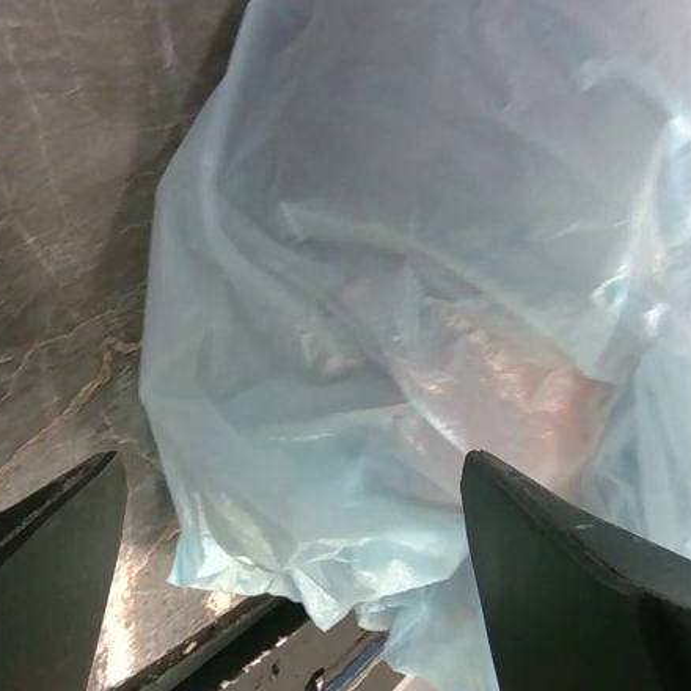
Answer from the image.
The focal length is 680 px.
- Tell me if the plastic bag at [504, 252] is further right than the fingers. Return a boolean.
= true
- How far should I advance the hand so its fingertips are level with the plastic bag (inches)?
= 1.0
